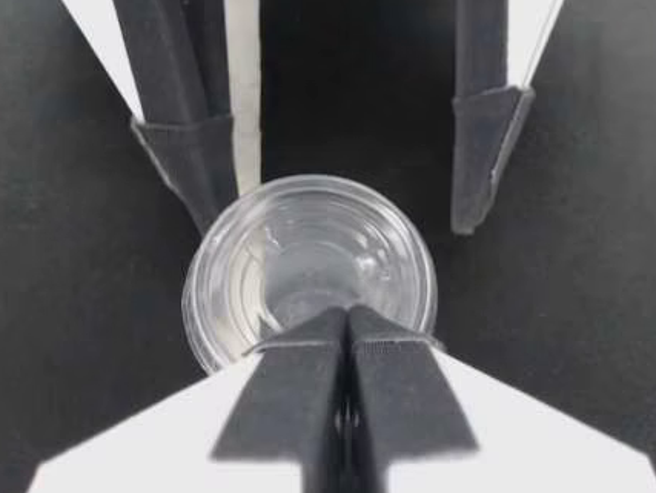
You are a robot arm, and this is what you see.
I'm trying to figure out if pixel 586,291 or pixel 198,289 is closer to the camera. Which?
pixel 198,289

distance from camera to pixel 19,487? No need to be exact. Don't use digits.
eight inches

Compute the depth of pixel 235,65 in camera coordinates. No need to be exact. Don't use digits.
nine inches

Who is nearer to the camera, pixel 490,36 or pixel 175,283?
pixel 490,36

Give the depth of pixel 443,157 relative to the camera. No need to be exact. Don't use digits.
nine inches

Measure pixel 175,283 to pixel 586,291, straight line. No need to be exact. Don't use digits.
three inches

